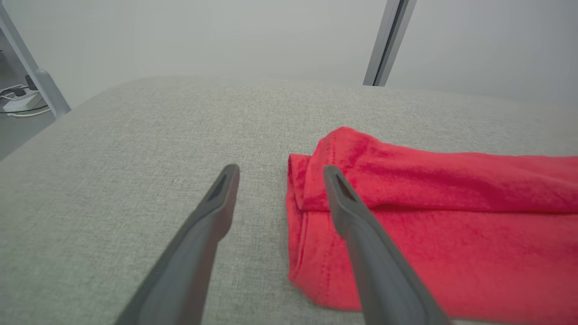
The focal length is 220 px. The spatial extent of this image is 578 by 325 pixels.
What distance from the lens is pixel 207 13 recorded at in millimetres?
535

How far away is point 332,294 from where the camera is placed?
11.3 centimetres

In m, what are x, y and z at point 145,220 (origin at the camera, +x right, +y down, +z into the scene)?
(-0.097, 0.044, 0.147)

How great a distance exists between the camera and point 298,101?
28.6cm

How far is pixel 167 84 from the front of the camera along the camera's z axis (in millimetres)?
331

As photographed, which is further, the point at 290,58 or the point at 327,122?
the point at 290,58

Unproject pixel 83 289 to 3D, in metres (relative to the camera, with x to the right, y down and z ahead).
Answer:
(-0.114, 0.074, 0.115)

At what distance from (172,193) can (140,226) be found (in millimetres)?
30

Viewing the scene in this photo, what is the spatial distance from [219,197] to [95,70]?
84.1 centimetres

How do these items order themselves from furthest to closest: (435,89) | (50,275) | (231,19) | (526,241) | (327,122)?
1. (435,89)
2. (231,19)
3. (327,122)
4. (526,241)
5. (50,275)

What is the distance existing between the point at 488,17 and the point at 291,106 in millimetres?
591

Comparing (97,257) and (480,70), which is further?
(480,70)

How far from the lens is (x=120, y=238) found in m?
0.14

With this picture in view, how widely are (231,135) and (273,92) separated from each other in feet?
0.39

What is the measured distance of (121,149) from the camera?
20.2 centimetres

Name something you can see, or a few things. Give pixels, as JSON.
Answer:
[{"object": "red hem", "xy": [311, 212]}]

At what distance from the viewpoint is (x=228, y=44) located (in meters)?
0.58

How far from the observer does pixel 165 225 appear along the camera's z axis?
145 mm
